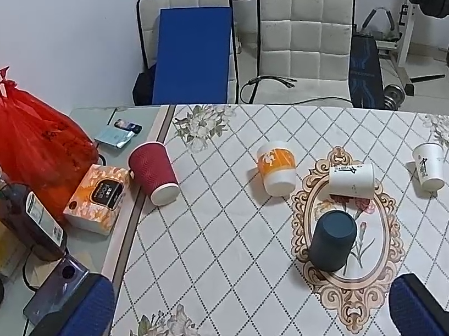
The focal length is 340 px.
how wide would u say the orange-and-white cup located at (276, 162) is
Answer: ~6.9 cm
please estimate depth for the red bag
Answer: ~59.1 cm
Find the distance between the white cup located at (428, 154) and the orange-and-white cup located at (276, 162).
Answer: ~33.4 cm
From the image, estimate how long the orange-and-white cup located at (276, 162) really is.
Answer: ~10.8 cm
